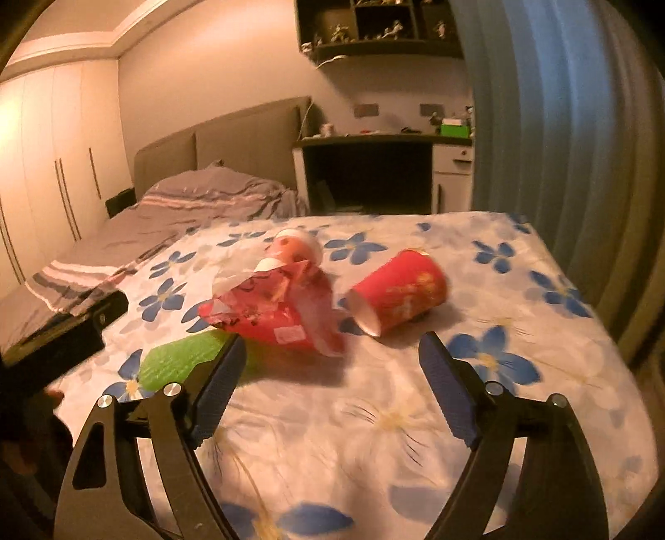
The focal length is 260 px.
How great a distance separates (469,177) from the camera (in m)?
1.086

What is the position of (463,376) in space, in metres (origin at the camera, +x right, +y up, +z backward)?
(0.047, -0.037, -0.077)

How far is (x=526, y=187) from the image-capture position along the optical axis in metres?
0.578

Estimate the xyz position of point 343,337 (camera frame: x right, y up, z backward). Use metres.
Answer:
(0.013, -0.065, -0.248)

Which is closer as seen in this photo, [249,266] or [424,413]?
[424,413]

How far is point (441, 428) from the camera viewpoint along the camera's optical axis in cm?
15.2

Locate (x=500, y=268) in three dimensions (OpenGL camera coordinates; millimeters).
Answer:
(250, 5, -320)

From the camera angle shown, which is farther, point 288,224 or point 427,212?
point 427,212

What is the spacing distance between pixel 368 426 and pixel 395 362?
0.222 ft

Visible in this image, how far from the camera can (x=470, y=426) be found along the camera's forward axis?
6.1cm

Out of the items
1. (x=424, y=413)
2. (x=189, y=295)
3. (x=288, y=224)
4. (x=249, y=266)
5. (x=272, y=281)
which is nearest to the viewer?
(x=424, y=413)

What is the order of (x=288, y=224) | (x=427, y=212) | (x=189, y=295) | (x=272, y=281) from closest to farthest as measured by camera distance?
(x=272, y=281), (x=189, y=295), (x=288, y=224), (x=427, y=212)

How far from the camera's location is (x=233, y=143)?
5.104 feet

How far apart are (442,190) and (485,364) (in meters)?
1.182

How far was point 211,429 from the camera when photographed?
0.232ft

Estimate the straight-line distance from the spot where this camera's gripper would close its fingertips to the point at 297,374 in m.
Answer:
0.105

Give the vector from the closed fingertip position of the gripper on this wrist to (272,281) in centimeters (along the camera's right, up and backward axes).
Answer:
(-4.9, 2.9, -7.9)

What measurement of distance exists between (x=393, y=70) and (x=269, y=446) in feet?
6.416

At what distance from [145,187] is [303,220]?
2186mm

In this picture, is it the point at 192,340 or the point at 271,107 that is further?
the point at 271,107

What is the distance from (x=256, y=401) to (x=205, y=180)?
166.0 cm

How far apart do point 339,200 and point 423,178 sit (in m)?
0.565

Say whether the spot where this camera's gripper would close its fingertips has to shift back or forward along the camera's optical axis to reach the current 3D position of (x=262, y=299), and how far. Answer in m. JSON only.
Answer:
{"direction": "forward", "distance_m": 0.071}

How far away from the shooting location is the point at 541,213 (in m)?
0.510

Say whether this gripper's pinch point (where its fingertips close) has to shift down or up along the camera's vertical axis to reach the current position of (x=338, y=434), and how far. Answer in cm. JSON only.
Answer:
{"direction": "down", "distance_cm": 8.2}

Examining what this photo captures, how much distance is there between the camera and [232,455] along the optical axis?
0.146 m

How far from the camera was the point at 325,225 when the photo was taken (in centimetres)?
51.5
